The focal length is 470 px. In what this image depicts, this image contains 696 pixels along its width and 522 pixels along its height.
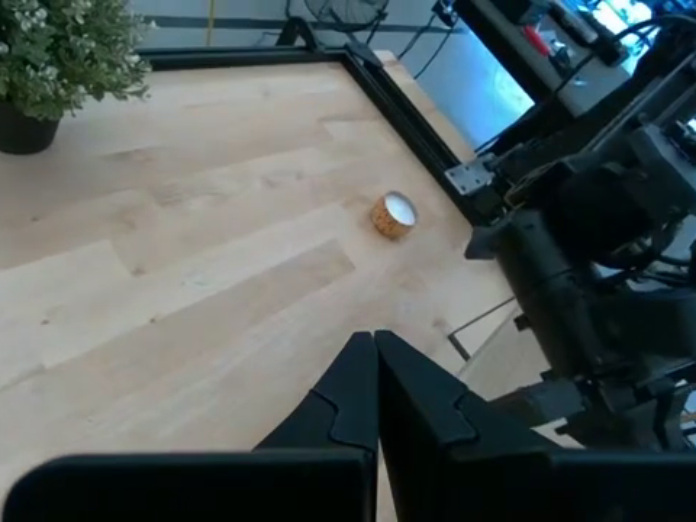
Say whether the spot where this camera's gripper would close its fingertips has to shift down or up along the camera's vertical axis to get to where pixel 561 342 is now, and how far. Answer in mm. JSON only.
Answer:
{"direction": "down", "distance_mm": 33}

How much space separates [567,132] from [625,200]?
0.410 meters

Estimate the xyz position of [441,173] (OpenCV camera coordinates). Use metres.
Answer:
(0.157, -0.149, 0.807)

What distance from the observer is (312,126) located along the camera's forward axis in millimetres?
705

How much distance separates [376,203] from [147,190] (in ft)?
1.000

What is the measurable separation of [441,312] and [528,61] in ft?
2.164

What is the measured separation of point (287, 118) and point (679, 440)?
0.580 metres

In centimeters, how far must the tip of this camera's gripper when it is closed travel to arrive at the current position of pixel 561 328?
24.1

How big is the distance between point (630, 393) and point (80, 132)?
538 mm

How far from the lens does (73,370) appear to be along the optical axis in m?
0.364

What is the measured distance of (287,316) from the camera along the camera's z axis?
19.78 inches

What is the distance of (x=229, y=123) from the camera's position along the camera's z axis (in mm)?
612

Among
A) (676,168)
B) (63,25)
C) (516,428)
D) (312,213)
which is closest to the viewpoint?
(516,428)

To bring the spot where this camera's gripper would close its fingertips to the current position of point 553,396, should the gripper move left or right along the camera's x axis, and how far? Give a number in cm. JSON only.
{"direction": "right", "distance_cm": 10.8}

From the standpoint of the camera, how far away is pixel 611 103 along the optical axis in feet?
1.843

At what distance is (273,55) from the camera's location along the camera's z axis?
0.725 meters

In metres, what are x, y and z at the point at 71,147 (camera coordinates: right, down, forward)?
(-0.284, -0.117, 0.466)

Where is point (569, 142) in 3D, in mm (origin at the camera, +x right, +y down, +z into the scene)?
(293, -157, 639)

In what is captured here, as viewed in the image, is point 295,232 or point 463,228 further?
point 463,228

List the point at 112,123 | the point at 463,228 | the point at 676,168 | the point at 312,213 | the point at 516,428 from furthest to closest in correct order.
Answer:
the point at 463,228
the point at 312,213
the point at 112,123
the point at 676,168
the point at 516,428

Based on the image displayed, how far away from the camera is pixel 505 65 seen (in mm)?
1048

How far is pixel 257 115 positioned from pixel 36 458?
1.597ft

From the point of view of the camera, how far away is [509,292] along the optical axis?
75.3cm

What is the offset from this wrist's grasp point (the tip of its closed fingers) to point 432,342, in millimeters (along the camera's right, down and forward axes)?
(102, 84, 491)

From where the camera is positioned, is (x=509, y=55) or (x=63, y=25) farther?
(x=509, y=55)

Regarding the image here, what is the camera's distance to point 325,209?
625 mm

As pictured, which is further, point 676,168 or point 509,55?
point 509,55
